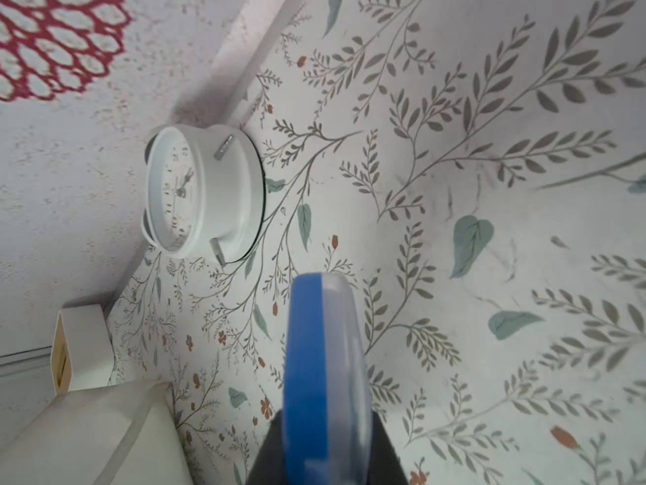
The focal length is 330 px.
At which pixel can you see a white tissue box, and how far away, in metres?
[83,353], 0.555 metres

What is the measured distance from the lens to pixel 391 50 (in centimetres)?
19.4

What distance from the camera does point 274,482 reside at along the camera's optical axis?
67mm

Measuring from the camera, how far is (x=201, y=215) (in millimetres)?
248

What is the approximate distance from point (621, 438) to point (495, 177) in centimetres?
11.2

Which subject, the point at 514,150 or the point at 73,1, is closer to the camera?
the point at 514,150

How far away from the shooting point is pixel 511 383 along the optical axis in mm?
156

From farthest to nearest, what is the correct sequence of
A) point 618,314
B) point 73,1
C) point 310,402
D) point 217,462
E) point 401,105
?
point 217,462 → point 73,1 → point 401,105 → point 618,314 → point 310,402

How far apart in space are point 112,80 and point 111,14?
2.23 inches

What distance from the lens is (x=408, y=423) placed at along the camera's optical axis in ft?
0.637

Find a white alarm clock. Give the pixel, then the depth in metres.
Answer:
[201, 194], 0.245 metres

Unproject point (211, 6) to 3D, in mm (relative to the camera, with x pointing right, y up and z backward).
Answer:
(-92, 181, -275)

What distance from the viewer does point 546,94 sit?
5.64 inches

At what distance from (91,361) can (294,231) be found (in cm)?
50.8

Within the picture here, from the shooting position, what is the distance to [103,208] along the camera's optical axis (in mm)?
429

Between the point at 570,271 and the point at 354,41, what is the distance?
172mm

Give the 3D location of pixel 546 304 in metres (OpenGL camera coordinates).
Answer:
(0.099, -0.026, -0.146)

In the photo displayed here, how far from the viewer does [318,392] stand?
0.078 metres

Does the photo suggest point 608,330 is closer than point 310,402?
No
